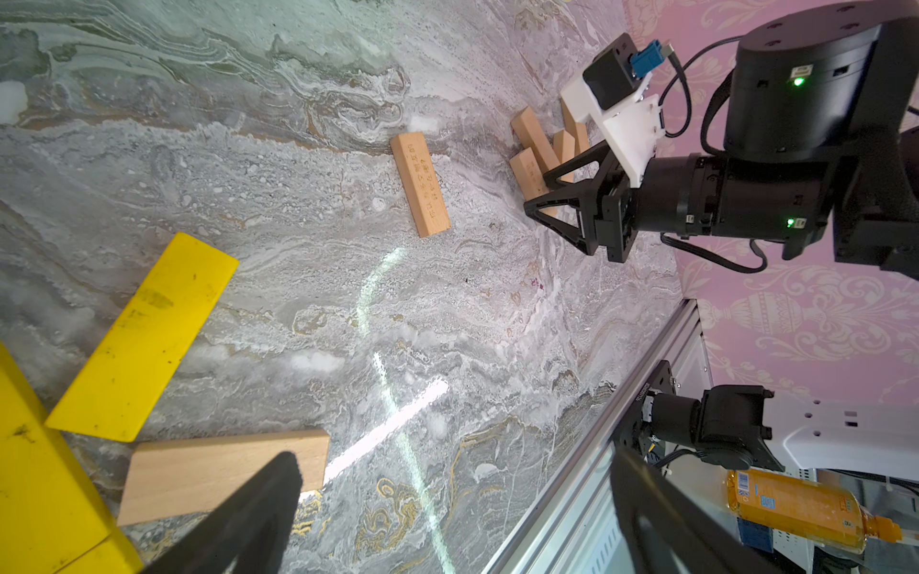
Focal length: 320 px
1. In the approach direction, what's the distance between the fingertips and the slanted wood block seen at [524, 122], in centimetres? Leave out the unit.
31.0
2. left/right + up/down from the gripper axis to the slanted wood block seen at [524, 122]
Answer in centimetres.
right by 7.3; up by 7.5
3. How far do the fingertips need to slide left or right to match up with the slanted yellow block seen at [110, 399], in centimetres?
left by 15.3
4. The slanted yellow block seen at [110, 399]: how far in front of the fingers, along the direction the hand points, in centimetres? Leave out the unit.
4.2
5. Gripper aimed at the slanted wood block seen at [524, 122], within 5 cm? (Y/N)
N
